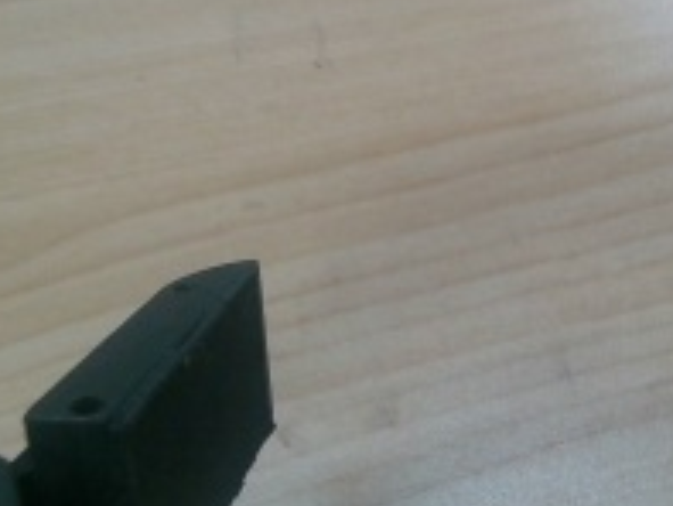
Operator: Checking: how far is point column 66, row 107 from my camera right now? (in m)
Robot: Somewhere near 0.192 meters.
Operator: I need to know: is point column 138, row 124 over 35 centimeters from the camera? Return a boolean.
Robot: False
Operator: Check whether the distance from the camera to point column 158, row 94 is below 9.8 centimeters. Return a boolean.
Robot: False
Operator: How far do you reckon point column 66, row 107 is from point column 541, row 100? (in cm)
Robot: Just about 11.5 centimeters.
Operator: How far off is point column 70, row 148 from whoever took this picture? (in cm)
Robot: I'd say 18.5 centimeters.
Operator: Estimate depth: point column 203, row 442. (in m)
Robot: It's about 0.082 meters away.
